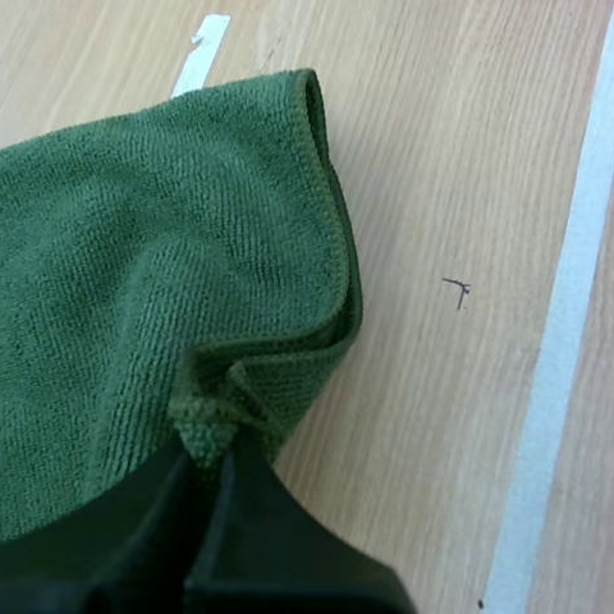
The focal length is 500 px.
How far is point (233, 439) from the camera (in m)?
0.102
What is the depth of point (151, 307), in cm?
14.6
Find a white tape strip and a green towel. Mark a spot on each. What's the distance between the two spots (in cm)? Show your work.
White tape strip: at (513, 563), depth ≈ 15.4 cm
Green towel: at (95, 288), depth ≈ 17.2 cm
Gap across the image ≈ 16.2 cm
Depth gap = 17.2 - 15.4 = 1.8 cm
Total distance = √(gap across the image² + depth gap²) = √(16.2² + 1.8²) = 16.3 cm
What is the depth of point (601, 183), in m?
0.176
